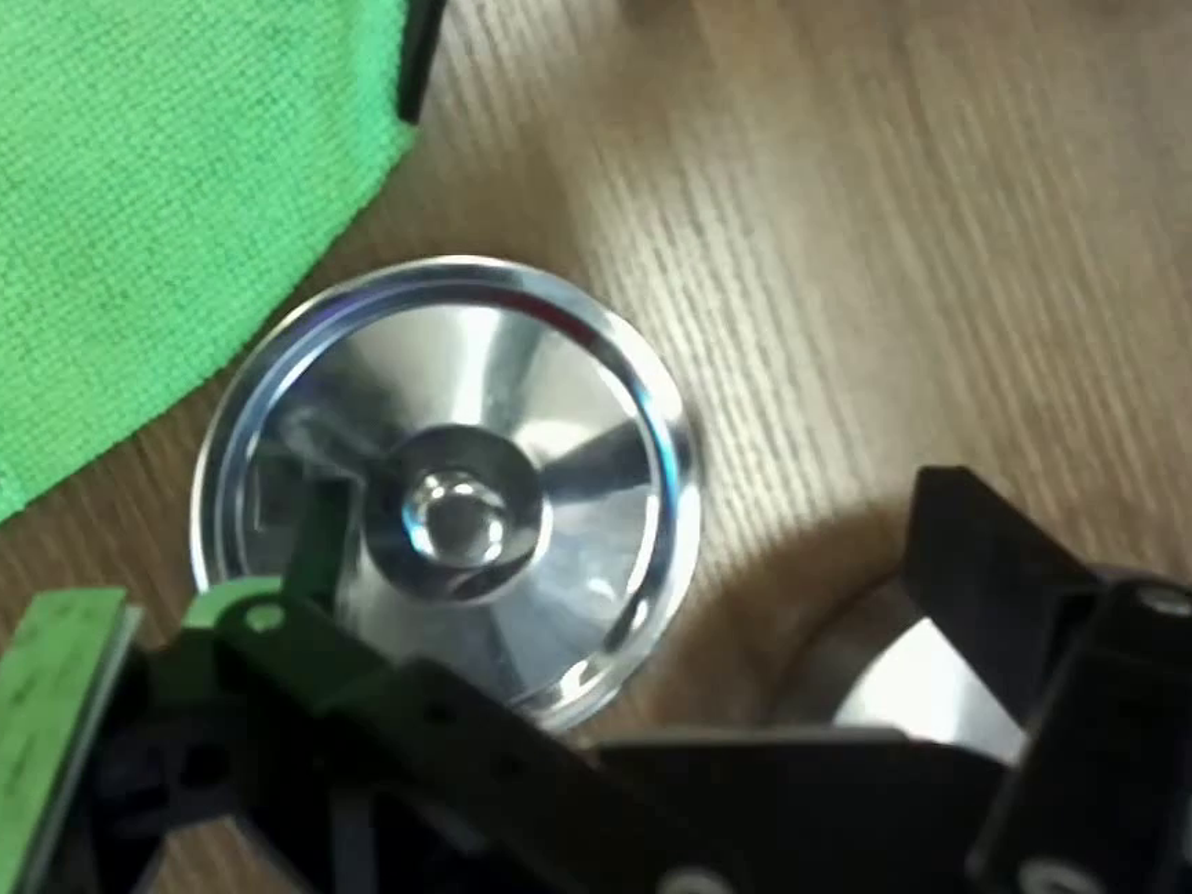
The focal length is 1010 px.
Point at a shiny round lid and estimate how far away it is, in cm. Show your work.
Position in the image: (451, 385)
Opposite edges: (236, 377), (693, 558)
Size in pixels = √((693 − 236)² + (558 − 377)²) = 492 px
Actual size ≈ 9.7 cm
Distance = focal length × actual size / size in pixels = 1010 × 9.7 / 492 = 19.9 cm
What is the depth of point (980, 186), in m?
0.207
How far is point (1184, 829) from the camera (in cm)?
8.0
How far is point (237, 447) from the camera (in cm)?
19.1
